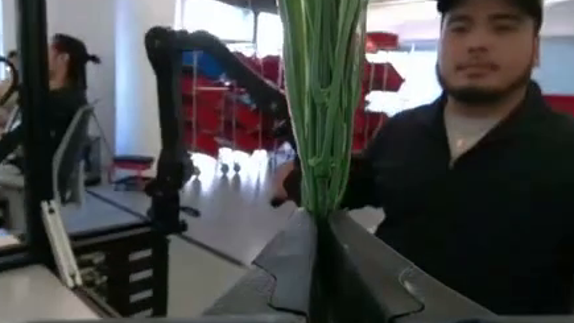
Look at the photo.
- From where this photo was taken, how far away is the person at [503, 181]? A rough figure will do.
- Approx. 25 inches
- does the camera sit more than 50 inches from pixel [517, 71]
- No
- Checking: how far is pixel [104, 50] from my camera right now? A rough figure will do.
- Approx. 167 inches
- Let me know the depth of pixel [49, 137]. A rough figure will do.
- Approx. 27 inches
